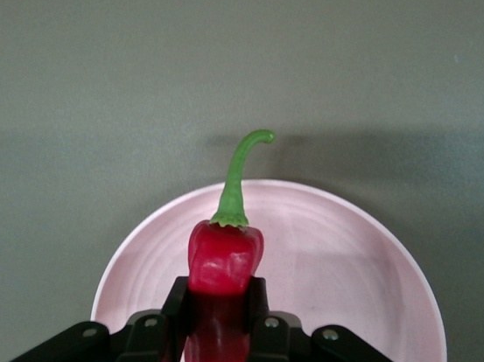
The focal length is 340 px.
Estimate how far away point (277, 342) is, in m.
0.10
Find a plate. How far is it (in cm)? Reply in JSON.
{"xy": [334, 268], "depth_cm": 19.7}
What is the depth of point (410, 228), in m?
0.20
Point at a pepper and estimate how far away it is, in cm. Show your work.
Pixel: (225, 250)
Opposite edges: (188, 254), (259, 261)
Span in the image = sqrt((259 - 188)^2 + (261 - 254)^2) = 71 px
True span: about 3.0 cm
Depth = focal length * true span / span in the image = 340 * 3.0 / 71 = 14.4 cm
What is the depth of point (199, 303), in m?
0.14
